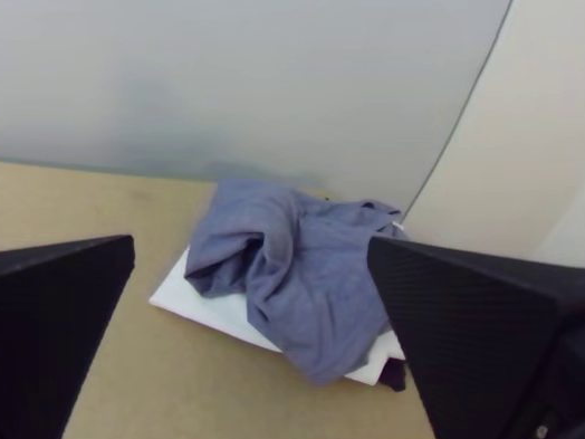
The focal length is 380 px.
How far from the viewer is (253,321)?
0.363 metres

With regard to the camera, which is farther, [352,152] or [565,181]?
[565,181]

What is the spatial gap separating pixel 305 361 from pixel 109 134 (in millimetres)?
426

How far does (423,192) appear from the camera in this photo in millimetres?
850

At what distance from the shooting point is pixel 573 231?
126.1 cm

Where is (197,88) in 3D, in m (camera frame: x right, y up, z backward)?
(-0.136, 0.185, -0.512)

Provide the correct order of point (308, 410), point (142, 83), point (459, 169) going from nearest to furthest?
point (308, 410) → point (142, 83) → point (459, 169)

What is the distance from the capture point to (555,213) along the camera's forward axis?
126.7cm

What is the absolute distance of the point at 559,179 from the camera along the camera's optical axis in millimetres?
1076

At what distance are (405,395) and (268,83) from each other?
0.464m

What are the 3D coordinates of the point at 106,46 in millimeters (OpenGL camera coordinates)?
(-244, 221, -423)

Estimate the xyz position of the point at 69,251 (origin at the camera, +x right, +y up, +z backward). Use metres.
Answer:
(-0.046, -0.009, -0.072)

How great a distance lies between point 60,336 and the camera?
0.221 feet

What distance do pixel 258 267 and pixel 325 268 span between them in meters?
0.076

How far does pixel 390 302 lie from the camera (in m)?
0.101

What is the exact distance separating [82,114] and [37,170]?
10.8 centimetres

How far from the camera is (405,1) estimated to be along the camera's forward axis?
0.499m

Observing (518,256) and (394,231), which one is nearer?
(394,231)

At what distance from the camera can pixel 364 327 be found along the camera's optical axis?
1.134ft

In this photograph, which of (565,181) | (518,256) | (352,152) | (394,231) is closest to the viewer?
(394,231)

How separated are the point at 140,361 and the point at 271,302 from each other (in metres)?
0.152

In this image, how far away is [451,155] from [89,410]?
2.595 feet

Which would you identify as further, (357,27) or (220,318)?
(357,27)
